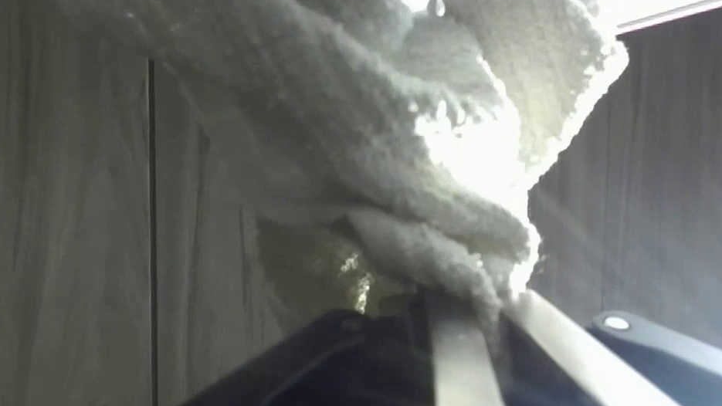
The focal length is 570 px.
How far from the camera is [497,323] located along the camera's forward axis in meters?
0.11

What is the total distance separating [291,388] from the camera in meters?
0.09

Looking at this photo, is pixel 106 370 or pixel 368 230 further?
pixel 106 370

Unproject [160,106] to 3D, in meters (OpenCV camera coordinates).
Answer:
(-0.235, -0.112, 0.656)

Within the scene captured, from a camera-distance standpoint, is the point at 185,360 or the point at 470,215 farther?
the point at 185,360

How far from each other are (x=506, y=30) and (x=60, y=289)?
0.65 m

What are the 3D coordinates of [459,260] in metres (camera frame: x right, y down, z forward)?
(0.019, 0.011, 0.110)

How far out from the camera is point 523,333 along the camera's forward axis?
12.0 cm

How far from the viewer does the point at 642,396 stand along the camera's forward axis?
0.09 metres

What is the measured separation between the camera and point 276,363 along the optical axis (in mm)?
101

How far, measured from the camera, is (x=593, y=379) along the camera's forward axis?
9.5 cm

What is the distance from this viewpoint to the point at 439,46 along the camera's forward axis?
0.11 m

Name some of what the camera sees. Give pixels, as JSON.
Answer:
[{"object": "towel", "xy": [324, 96]}]

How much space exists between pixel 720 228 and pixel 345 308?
4.249ft

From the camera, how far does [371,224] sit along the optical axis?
0.11 meters

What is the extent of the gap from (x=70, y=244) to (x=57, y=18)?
24.5 cm

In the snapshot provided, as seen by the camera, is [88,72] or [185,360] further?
[185,360]

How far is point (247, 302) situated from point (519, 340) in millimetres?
662
